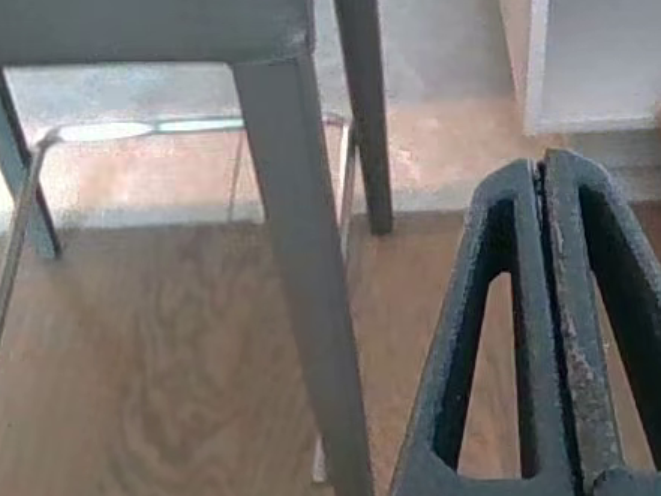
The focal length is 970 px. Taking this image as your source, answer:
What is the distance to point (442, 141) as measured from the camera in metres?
1.225

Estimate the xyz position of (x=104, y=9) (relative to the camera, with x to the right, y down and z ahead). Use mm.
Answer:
(-104, -113, 473)

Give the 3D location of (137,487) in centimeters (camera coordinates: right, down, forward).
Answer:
(-17.2, 22.2, 93.2)

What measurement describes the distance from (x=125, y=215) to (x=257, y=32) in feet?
2.446

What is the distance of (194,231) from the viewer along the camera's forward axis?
115.9cm

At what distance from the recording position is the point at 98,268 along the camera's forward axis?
1.133 metres

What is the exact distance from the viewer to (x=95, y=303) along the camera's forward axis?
109.7 cm

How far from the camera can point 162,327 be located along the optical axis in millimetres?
1062

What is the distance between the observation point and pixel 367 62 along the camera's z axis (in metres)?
0.964

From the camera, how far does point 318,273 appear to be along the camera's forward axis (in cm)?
59.0

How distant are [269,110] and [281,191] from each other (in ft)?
0.178

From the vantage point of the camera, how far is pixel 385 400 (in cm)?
96.4

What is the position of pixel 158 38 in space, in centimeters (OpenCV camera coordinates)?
(-8.1, -10.2, 48.2)

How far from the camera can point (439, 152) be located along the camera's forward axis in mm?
1212
